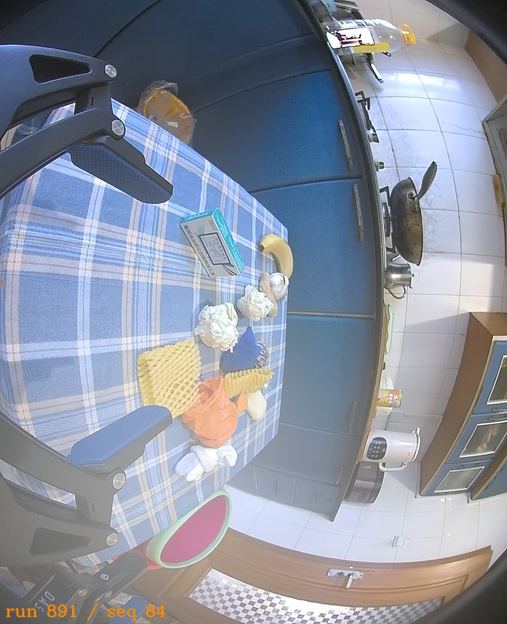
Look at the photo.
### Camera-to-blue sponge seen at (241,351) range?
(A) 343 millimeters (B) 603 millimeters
(A) 343 millimeters

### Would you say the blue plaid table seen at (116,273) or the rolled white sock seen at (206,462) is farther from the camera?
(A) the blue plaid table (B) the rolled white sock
(B) the rolled white sock

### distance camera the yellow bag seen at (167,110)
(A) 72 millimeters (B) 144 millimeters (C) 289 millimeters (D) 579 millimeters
(D) 579 millimeters

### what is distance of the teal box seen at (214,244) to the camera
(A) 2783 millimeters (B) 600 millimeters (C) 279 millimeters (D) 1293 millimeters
(C) 279 millimeters

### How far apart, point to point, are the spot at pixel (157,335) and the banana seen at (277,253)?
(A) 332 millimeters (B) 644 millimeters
(A) 332 millimeters

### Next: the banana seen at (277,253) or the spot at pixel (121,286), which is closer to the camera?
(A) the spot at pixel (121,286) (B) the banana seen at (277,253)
(A) the spot at pixel (121,286)

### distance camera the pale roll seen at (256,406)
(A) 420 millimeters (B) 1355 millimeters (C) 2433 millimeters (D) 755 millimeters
(A) 420 millimeters

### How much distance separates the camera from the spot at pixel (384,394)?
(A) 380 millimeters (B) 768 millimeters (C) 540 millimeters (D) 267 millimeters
(B) 768 millimeters

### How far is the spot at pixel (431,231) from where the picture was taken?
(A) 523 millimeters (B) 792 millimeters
(B) 792 millimeters

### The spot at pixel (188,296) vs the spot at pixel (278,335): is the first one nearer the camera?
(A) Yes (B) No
(A) Yes

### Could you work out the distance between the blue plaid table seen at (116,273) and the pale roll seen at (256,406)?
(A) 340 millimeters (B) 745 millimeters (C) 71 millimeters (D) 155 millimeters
(A) 340 millimeters

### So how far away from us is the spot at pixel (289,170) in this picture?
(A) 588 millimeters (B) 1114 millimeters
(A) 588 millimeters

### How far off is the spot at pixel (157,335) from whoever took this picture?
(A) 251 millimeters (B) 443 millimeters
(A) 251 millimeters

